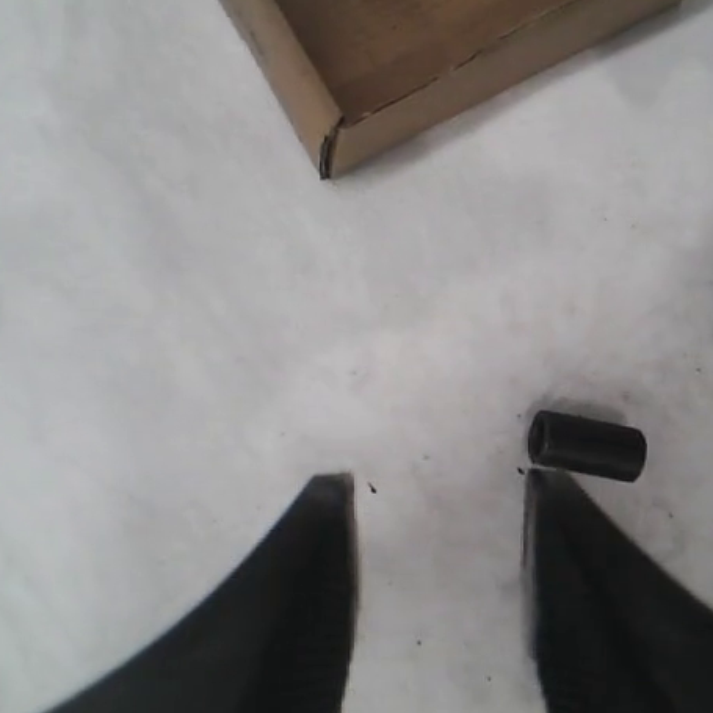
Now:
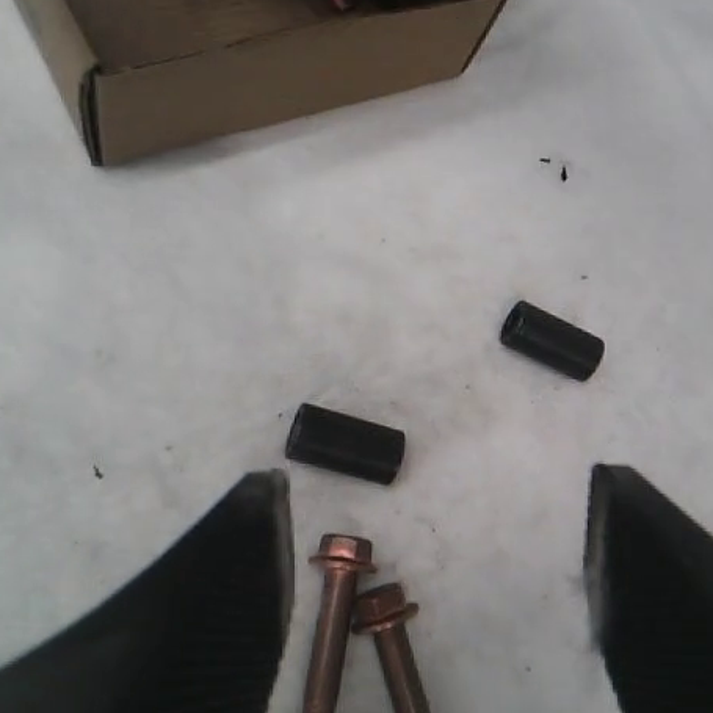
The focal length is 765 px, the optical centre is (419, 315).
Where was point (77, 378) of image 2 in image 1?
[338, 398]
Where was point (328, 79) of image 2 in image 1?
[548, 53]
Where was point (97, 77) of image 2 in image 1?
[342, 129]
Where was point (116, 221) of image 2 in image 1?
[348, 236]
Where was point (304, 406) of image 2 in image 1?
[546, 413]
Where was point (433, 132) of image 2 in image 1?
[652, 80]
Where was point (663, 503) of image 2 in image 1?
on the gripper
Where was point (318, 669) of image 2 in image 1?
hidden
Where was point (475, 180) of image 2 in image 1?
[700, 133]
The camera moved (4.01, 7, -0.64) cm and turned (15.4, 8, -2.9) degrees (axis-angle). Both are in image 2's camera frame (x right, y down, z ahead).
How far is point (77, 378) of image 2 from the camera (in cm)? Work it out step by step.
Same point in image 1: (338, 398)
Lens distortion: small
Corrected for the turn = (338, 398) rotated by (-15.4, -8, 2.9) degrees = (207, 616)
Disparity in y = 616 - 378 = 238 px
Pixels from centre = 616 - 315 = 301 px
Depth = (focal length * move down - pixels from centre * move ahead) / disparity = (765 * 7 - 301 * (-0.64)) / 238 = (5355 - (-192.64)) / 238 = 5547.64 / 238 = 23.3 cm
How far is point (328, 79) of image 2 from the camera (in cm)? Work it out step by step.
Same point in image 1: (548, 53)
Lens distortion: small
Corrected for the turn = (548, 53) rotated by (-15.4, -8, 2.9) degrees = (443, 274)
Disparity in y = 274 - 79 = 195 px
Pixels from centre = 274 - 315 = -41 px
Depth = (focal length * move down - pixels from centre * move ahead) / disparity = (765 * 7 - (-41) * (-0.64)) / 195 = (5355 - 26.24) / 195 = 5328.76 / 195 = 27.3 cm
